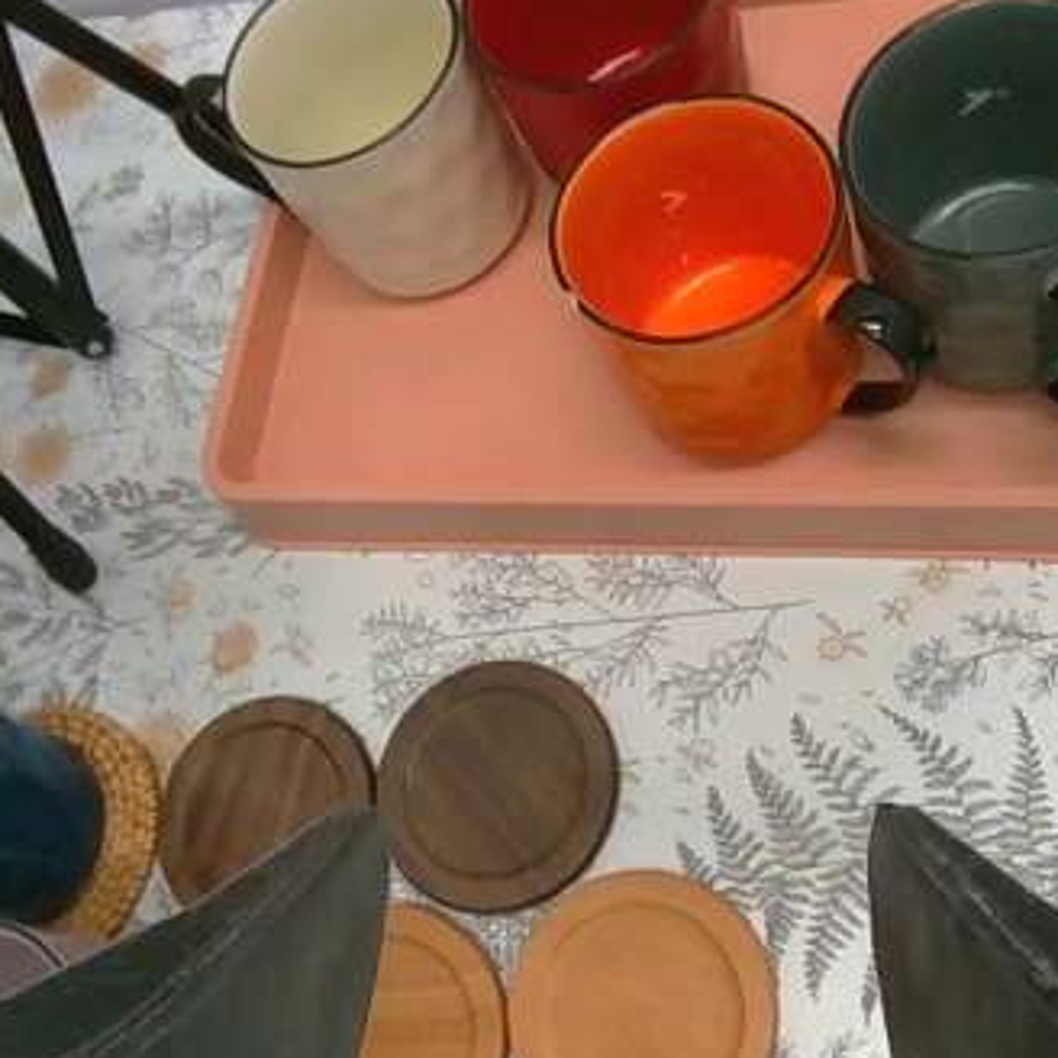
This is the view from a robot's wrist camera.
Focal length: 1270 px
How far back from the lens is the orange cup near (704, 259), in mm? -> The orange cup near (704, 259) is at a depth of 442 mm.
How far back from the lens is the red cup near (604, 17), in mm? -> The red cup near (604, 17) is at a depth of 461 mm.
How far back from the lens is the pink tray near (459, 420), in mm? -> The pink tray near (459, 420) is at a depth of 480 mm.
How far back from the lens is the dark green cup near (1004, 130), in mm? -> The dark green cup near (1004, 130) is at a depth of 395 mm.
